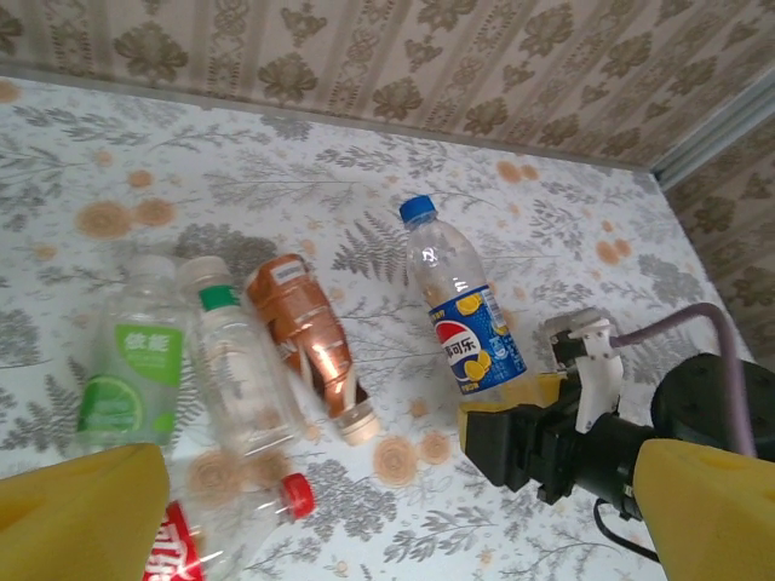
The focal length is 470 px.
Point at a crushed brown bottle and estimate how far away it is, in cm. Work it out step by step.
Location: (309, 346)
Opposite edges: (267, 261), (365, 438)
Size in pixels = sqrt((365 - 267)^2 + (438 - 261)^2) = 202 px
True size ≈ 16.2 cm
Depth = focal length * true size / size in pixels = 470 * 16.2 / 202 = 37.7 cm
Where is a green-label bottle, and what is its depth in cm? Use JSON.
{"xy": [122, 381], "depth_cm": 30.2}
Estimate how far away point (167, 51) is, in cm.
48.3
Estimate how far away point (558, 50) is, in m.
0.587
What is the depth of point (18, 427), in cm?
31.6
